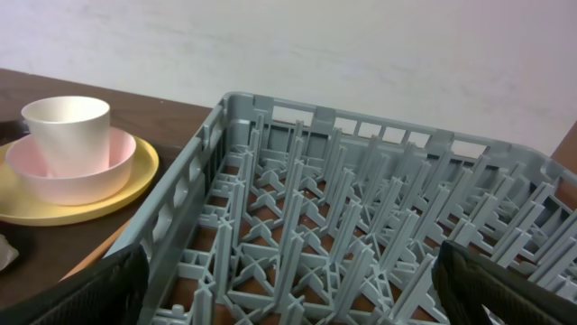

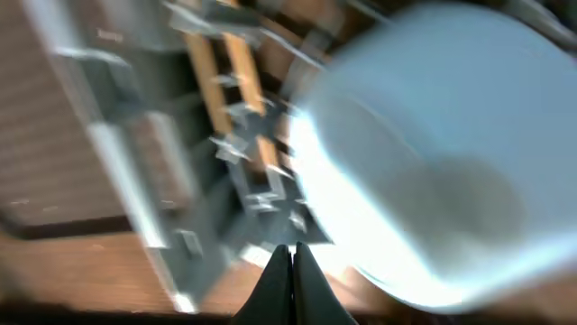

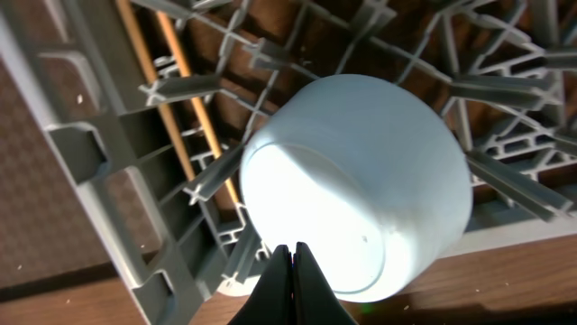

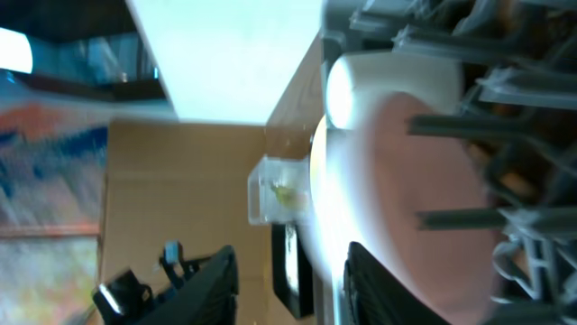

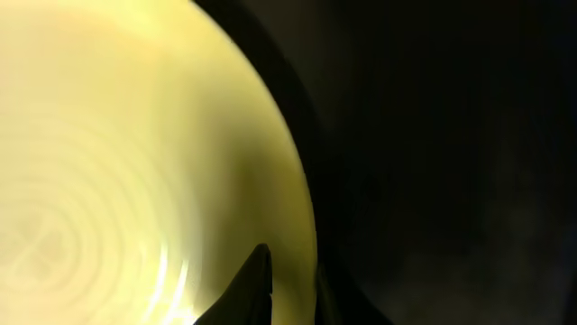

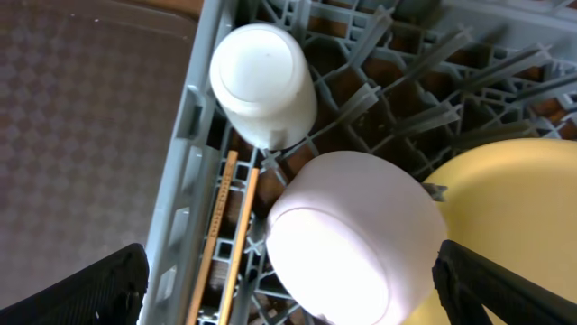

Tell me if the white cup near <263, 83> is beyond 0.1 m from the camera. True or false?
true
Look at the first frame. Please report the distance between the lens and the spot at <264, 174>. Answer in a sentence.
The camera is 0.406 m from the spot at <264, 174>.
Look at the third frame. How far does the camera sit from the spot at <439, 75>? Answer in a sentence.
I'd say 0.184 m.
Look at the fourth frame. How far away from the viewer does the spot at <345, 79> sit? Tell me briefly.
0.214 m or so.
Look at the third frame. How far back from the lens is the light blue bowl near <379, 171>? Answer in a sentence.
It's 0.113 m away.
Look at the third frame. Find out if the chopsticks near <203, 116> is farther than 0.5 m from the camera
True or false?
false
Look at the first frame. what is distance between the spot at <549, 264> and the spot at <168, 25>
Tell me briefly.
~0.659 m
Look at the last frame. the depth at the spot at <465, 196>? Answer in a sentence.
It's 0.211 m away.
